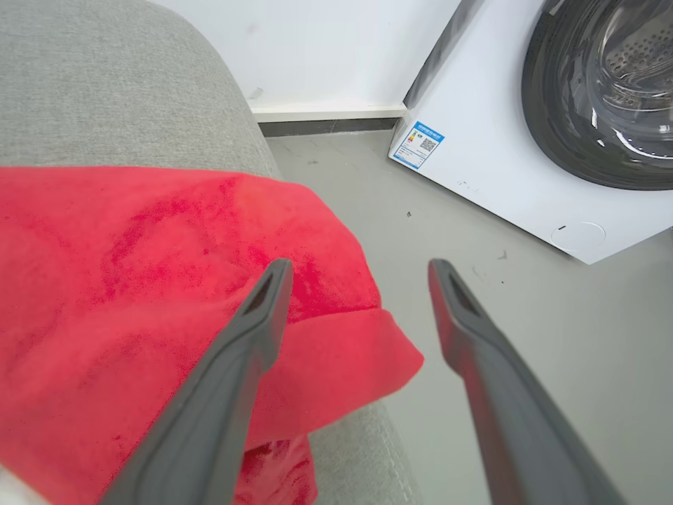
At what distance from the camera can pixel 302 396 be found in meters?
0.126

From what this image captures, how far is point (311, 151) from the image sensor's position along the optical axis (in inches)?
30.18

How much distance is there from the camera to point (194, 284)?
0.143m

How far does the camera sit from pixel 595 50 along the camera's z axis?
0.520 m

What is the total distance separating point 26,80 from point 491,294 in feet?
2.487

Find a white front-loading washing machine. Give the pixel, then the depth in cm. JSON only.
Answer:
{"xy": [609, 105], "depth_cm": 57.6}

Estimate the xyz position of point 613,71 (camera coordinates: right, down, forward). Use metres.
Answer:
(0.477, -0.312, 0.543)

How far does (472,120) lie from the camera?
0.699m

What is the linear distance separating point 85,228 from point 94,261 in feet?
0.049

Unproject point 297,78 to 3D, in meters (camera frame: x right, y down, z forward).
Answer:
(-0.072, -0.322, 0.631)

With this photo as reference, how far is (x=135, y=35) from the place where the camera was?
26.2 centimetres

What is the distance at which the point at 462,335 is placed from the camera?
3.08 inches

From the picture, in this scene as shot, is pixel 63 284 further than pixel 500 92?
No

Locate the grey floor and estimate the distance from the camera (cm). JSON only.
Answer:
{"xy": [539, 337], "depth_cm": 66.1}

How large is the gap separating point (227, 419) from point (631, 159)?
31.99 inches

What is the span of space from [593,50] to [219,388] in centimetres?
72.7

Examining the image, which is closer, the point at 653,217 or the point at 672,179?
the point at 672,179

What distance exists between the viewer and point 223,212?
0.163 metres

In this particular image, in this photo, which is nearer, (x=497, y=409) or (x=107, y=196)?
(x=497, y=409)
